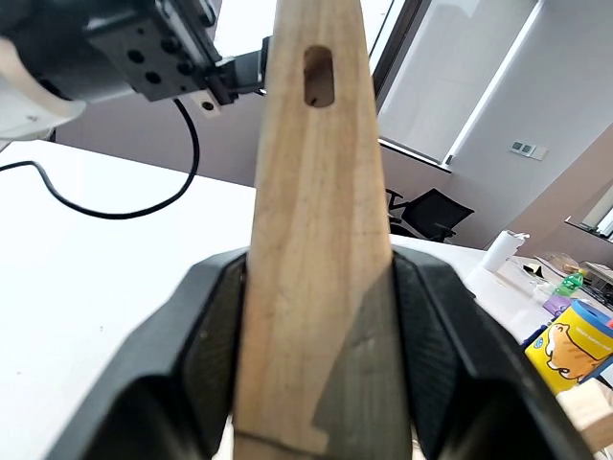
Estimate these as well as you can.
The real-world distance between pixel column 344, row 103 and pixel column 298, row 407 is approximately 0.09m.
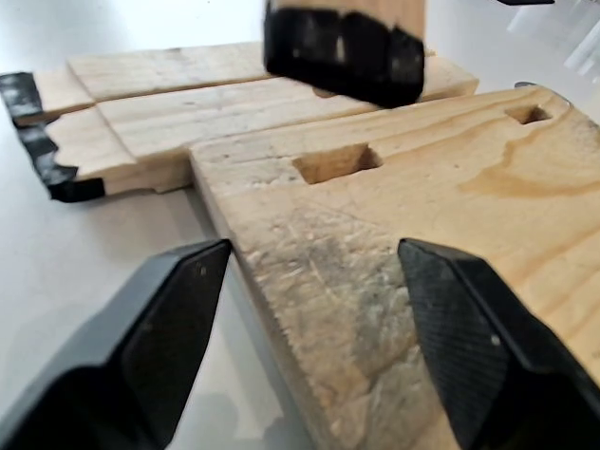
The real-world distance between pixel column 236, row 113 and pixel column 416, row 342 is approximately 0.12m.
